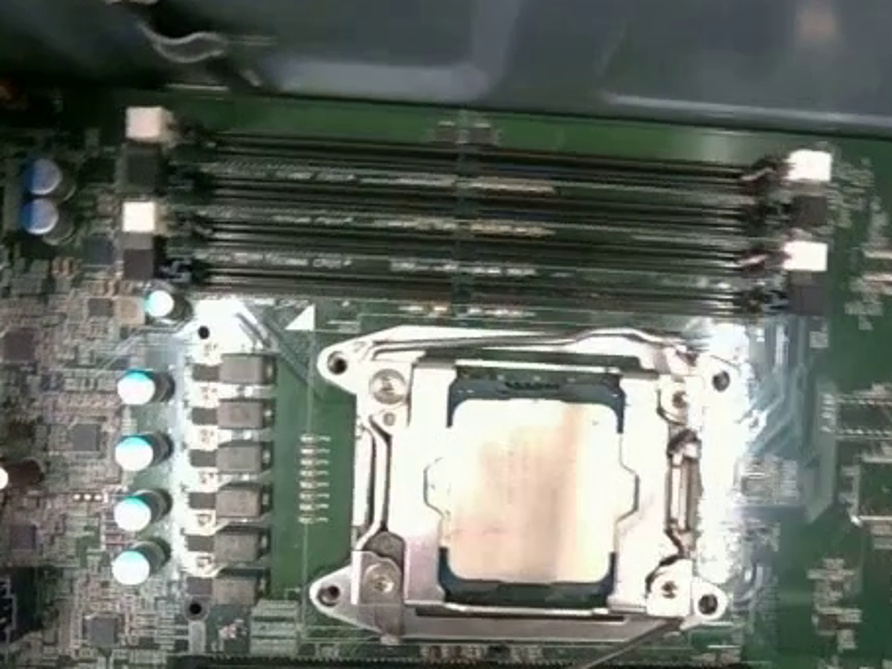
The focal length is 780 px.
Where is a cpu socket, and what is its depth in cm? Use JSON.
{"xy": [528, 481], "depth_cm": 18.5}
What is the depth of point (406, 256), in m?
0.188
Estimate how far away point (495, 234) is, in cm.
18.8
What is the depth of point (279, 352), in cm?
18.7
